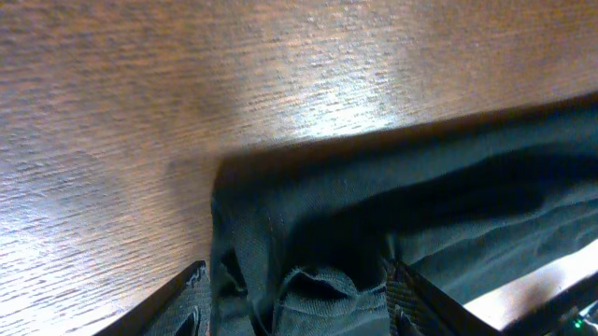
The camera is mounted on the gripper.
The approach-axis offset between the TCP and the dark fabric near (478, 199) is 2.9in.
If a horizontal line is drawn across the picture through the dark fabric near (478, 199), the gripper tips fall below it.
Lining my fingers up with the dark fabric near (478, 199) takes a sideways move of 3.9in to the right.
